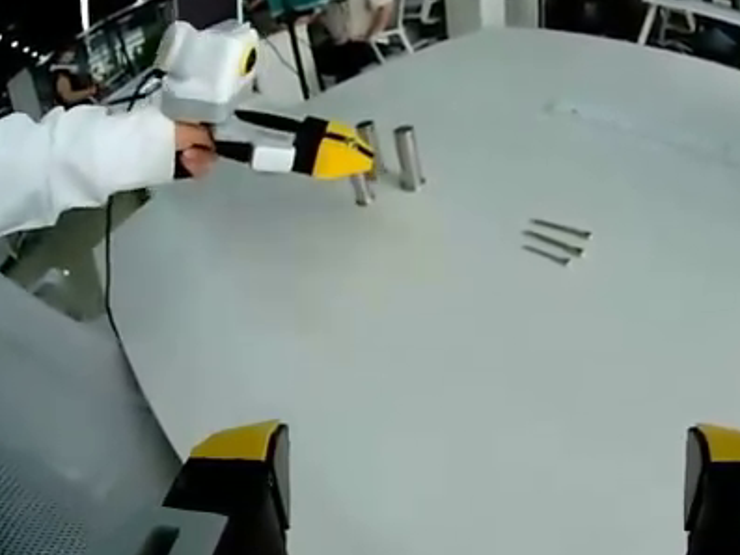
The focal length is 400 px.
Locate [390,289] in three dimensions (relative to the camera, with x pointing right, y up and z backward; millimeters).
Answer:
(16, -9, -301)

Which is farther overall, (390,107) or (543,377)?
(390,107)

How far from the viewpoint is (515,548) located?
6.05 inches

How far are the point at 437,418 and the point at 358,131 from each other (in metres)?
0.285

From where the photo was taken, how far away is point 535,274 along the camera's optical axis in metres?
0.274

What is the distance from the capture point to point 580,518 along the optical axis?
153mm

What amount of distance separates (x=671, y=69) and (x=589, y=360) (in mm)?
756

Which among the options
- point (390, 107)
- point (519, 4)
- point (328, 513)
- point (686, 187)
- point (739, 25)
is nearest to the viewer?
point (328, 513)

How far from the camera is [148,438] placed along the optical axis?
0.902 ft

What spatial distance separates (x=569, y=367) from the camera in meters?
0.216

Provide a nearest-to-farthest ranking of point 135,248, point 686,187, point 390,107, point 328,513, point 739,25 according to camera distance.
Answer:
point 328,513, point 686,187, point 135,248, point 390,107, point 739,25

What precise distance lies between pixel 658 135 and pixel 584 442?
0.419 meters

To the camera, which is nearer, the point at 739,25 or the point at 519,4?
the point at 739,25

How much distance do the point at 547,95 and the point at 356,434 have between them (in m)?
0.542

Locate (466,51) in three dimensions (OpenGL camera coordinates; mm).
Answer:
(195, 510, -769)

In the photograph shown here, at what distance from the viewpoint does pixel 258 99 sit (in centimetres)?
31.9

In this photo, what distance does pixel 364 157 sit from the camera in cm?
31.4

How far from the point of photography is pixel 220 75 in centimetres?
24.4

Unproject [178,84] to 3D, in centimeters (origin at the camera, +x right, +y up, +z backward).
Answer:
(-15.0, 13.5, -24.4)

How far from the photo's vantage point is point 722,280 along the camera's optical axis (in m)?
0.215

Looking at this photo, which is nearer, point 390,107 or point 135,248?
point 135,248

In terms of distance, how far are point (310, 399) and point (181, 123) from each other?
8.86 inches

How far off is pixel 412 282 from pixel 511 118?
313mm
